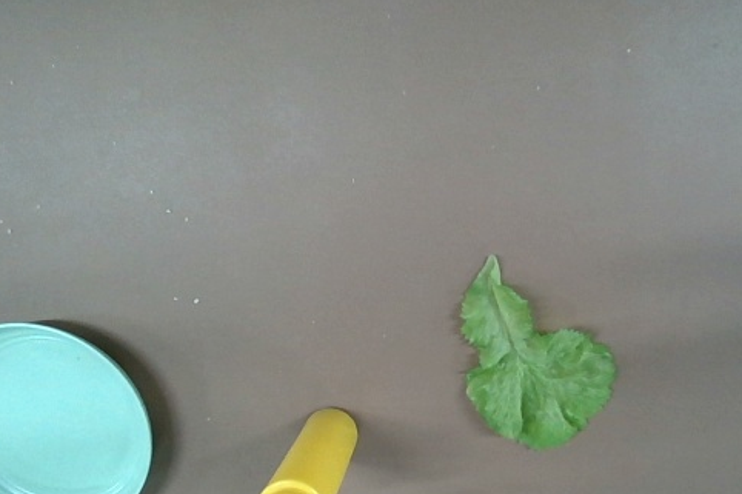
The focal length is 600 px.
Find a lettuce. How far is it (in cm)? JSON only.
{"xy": [534, 373], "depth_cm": 49.9}
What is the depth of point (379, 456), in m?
0.53
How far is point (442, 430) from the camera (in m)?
0.53
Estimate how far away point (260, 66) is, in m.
0.46
